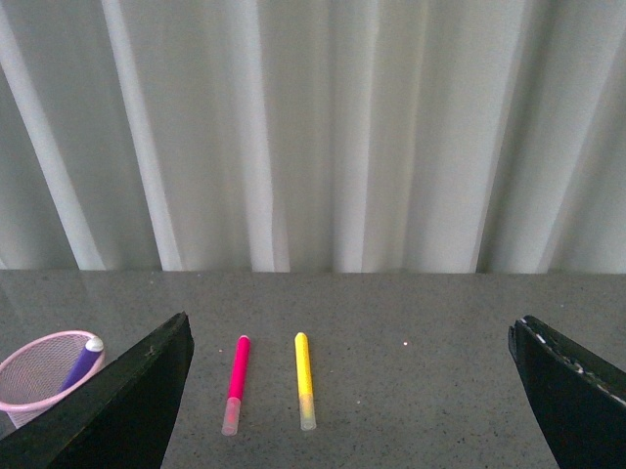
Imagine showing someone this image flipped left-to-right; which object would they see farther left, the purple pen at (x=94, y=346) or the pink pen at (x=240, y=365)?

The pink pen.

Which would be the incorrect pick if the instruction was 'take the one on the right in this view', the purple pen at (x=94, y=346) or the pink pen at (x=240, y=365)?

The purple pen.

